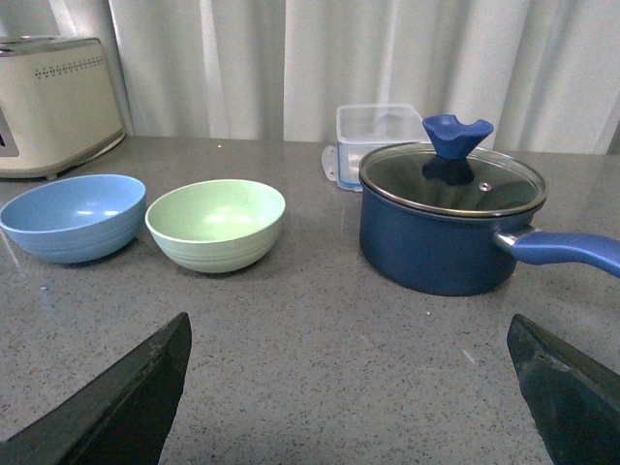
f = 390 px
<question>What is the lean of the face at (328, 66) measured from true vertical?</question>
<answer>Approx. 4°.</answer>
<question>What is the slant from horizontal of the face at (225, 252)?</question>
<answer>Approx. 78°.</answer>
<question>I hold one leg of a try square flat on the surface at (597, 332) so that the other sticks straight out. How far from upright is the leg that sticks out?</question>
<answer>Approx. 0°.</answer>
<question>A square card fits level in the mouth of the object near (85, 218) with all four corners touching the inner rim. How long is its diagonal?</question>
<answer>Approx. 5 inches.</answer>
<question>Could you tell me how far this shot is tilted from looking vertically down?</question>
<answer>Approx. 60°.</answer>
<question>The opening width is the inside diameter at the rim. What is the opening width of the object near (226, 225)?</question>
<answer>Approx. 5 inches.</answer>
